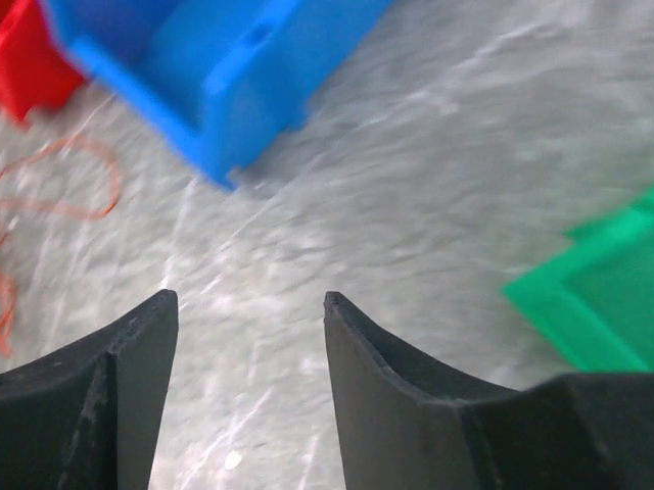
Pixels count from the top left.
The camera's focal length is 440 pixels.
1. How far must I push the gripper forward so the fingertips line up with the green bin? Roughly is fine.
52 mm.
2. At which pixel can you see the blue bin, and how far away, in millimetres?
column 233, row 61, 194 mm
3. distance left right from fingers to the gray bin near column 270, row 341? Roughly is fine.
This photo doesn't show any gray bin.
